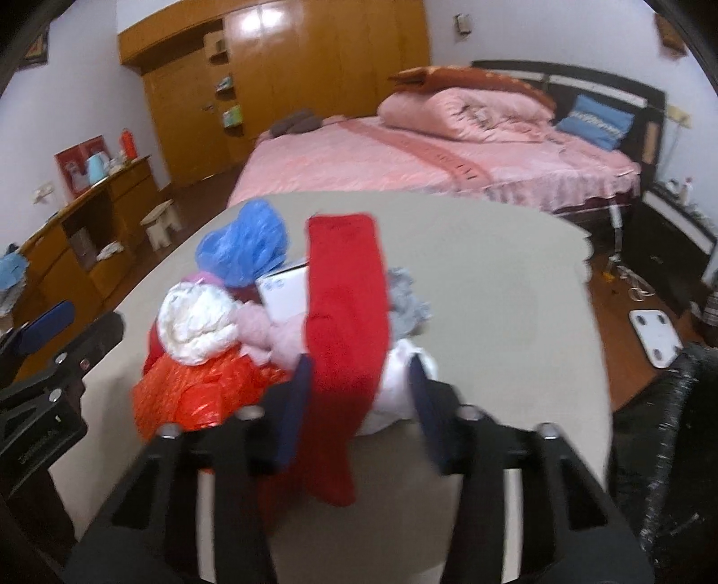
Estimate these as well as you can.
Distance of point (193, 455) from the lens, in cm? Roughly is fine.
6
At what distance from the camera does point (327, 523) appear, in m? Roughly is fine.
0.11
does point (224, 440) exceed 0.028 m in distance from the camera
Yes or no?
Yes
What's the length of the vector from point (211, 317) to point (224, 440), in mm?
103
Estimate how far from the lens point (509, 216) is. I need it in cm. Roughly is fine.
31
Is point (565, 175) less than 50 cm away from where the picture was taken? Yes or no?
No
